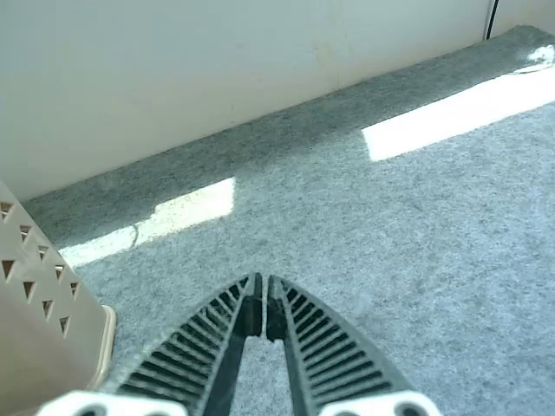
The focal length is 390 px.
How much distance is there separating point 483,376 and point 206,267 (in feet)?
0.62

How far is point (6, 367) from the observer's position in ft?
0.65

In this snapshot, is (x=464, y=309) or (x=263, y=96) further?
(x=263, y=96)

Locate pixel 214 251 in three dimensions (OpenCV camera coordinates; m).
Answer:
(-0.057, 0.034, 0.305)

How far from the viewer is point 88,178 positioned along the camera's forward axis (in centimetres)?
44.0

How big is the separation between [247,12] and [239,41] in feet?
0.09

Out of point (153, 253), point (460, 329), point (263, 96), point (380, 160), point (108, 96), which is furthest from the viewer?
point (263, 96)

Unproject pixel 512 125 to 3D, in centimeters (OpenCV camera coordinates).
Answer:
(20.2, -7.5, 35.2)

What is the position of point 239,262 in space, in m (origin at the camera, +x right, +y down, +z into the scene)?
(-0.035, 0.040, 0.291)

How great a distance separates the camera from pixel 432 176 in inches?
12.62

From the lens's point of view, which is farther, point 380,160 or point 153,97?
point 153,97

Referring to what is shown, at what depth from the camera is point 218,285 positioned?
0.909 feet

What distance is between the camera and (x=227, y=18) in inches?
15.61

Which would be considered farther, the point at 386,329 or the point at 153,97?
the point at 153,97

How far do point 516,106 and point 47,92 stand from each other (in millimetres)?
452

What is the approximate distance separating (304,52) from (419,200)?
0.24m

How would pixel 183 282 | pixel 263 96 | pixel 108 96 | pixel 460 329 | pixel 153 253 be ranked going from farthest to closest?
1. pixel 263 96
2. pixel 108 96
3. pixel 153 253
4. pixel 183 282
5. pixel 460 329

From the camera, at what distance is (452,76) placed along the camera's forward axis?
448mm

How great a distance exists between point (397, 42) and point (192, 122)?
0.26m

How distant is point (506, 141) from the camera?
336 millimetres

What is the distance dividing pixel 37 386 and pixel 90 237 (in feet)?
0.53

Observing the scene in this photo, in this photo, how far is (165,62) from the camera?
402 mm

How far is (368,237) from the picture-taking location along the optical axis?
283 mm
